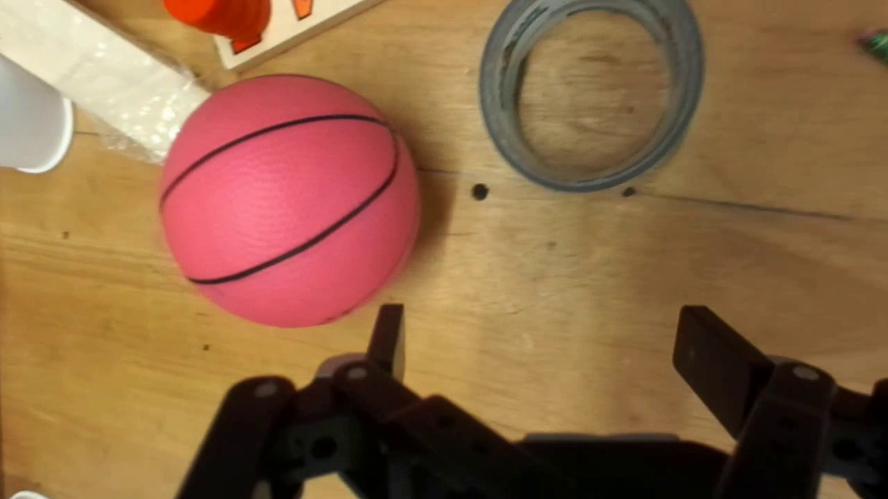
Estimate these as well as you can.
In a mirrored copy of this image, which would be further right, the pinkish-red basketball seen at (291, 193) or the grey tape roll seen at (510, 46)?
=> the pinkish-red basketball
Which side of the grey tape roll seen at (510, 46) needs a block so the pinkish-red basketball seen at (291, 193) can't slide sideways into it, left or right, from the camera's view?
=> left
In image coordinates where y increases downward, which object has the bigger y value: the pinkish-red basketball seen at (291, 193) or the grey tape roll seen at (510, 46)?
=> the pinkish-red basketball
